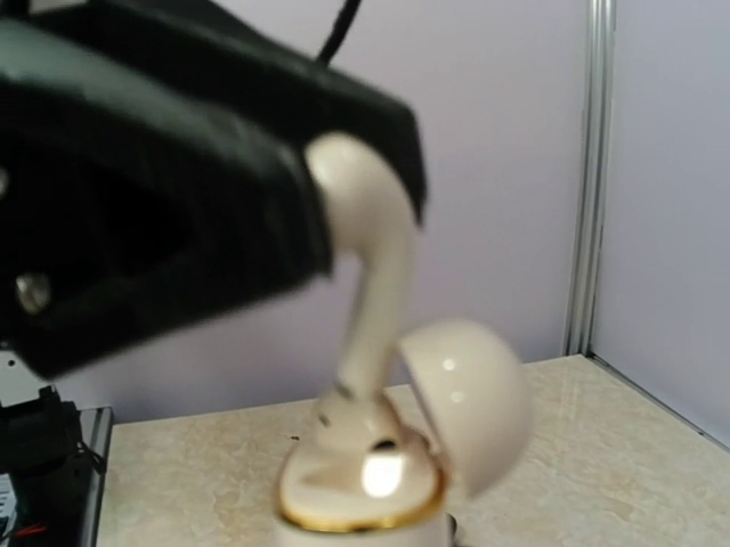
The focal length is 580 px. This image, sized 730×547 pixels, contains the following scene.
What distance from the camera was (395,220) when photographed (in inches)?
2.75

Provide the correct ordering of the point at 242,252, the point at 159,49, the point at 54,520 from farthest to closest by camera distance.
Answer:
1. the point at 54,520
2. the point at 159,49
3. the point at 242,252

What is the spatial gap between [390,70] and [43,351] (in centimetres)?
70.5

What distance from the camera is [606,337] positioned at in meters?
0.894

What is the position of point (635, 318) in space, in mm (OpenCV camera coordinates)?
(414, 67, 822)

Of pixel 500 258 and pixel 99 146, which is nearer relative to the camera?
pixel 99 146

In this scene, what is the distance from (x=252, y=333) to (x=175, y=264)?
0.733m

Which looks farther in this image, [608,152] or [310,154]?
[608,152]

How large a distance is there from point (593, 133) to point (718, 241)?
0.264 m

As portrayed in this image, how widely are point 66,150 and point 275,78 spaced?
2.9 centimetres

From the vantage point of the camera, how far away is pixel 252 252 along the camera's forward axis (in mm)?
60

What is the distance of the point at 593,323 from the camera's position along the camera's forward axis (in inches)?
36.38

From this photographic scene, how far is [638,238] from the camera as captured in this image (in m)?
0.801

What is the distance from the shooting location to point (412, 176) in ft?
0.233

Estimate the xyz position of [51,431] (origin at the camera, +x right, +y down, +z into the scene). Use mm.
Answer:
(-273, 140, 472)

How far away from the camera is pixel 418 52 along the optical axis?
2.419 feet

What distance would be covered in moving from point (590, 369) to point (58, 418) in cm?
72.2

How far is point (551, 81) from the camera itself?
2.653 ft

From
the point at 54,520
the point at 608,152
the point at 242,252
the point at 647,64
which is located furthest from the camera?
the point at 608,152

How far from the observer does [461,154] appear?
798 mm

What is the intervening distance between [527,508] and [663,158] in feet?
1.641

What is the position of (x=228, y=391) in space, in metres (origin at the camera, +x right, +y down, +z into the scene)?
(-0.184, 0.166, 0.801)

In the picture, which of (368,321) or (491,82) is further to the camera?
(491,82)
